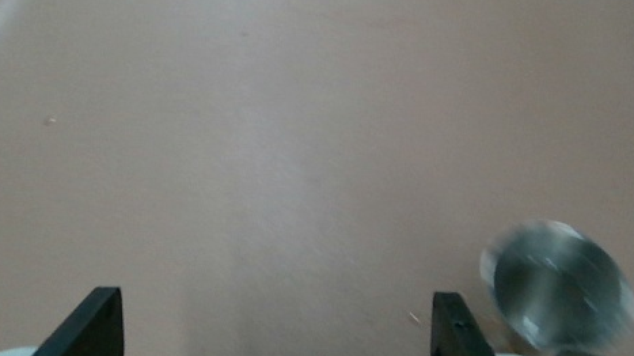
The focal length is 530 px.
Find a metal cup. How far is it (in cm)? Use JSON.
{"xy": [560, 283], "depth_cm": 21.9}
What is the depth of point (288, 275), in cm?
32.3
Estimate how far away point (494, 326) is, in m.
0.290
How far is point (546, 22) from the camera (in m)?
0.446
